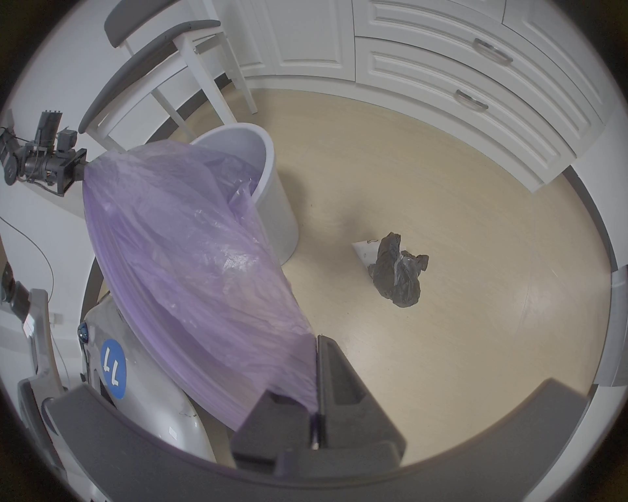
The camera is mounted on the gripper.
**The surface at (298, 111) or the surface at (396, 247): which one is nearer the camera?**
The surface at (396, 247), it seems.

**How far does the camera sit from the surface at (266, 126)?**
Looks like 55.2 cm.

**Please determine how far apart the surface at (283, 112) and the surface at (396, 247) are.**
Around 71.0 cm, point to point.

